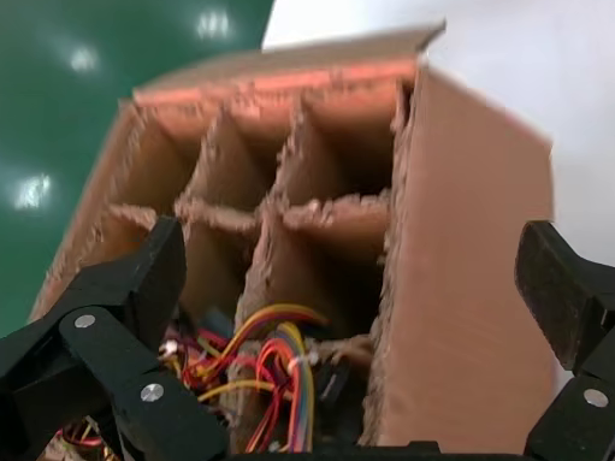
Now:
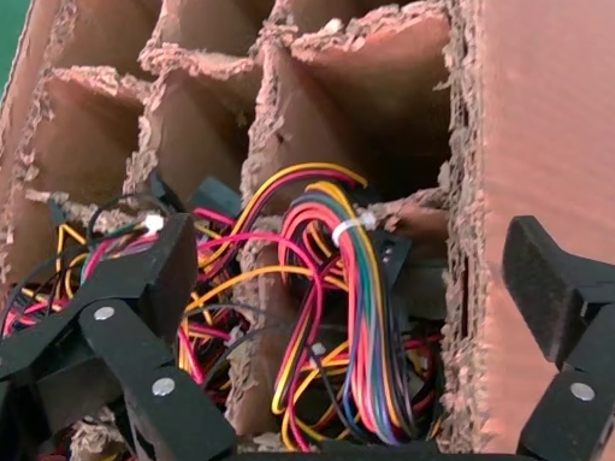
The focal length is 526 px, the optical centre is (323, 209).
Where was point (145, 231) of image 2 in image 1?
[162, 344]
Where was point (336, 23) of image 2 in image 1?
[316, 202]
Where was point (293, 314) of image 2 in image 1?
[261, 418]
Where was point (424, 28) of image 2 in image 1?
[374, 217]
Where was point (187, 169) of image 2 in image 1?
[200, 297]
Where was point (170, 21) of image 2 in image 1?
[200, 181]
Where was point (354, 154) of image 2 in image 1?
[329, 291]
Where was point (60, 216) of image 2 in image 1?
hidden
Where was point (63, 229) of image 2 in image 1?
hidden
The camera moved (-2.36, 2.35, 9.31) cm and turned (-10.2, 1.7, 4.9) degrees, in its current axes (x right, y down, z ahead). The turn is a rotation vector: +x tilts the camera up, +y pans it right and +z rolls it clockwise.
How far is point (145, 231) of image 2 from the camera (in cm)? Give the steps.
Same point in image 1: (162, 344)
Lens distortion: small
Corrected for the turn = (162, 344) rotated by (10.2, -1.7, -4.9) degrees = (158, 262)
Shift in y = 262 - 231 = 31 px
Pixels from centre = 262 - 209 = 53 px
Depth = (focal length × move down - pixels from centre × move ahead) / shift = (526 × 2.35 - 53 × 9.31) / 31 = (1236.1 - 493.43) / 31 = 742.67 / 31 = 24.0 cm
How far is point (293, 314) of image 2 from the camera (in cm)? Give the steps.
Same point in image 1: (261, 418)
Lens distortion: small
Corrected for the turn = (261, 418) rotated by (10.2, -1.7, -4.9) degrees = (262, 321)
Shift in x = 262 - 293 = -31 px
Pixels from centre = 262 - 323 = -61 px
Depth = (focal length × move right - pixels from centre × move ahead) / shift = (526 × (-2.36) - (-61) × 9.31) / (-31) = (-1241.36 - (-567.91)) / (-31) = -673.45 / (-31) = 21.7 cm
